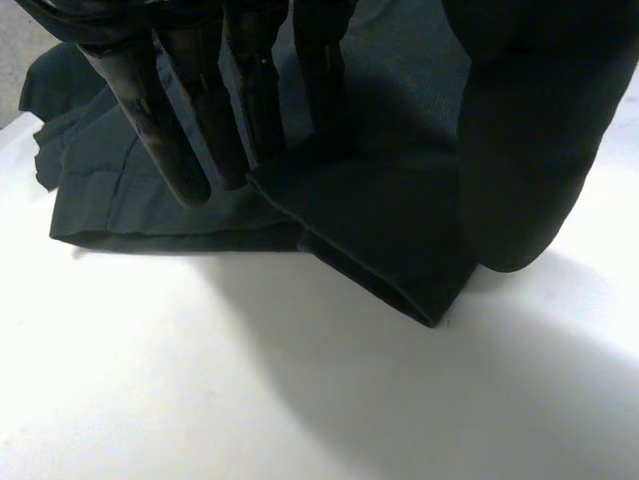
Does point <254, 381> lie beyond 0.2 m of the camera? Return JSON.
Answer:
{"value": false}
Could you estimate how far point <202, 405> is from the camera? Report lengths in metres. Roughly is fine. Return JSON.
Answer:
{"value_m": 0.14}
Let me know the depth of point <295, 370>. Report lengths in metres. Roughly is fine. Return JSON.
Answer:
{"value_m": 0.14}
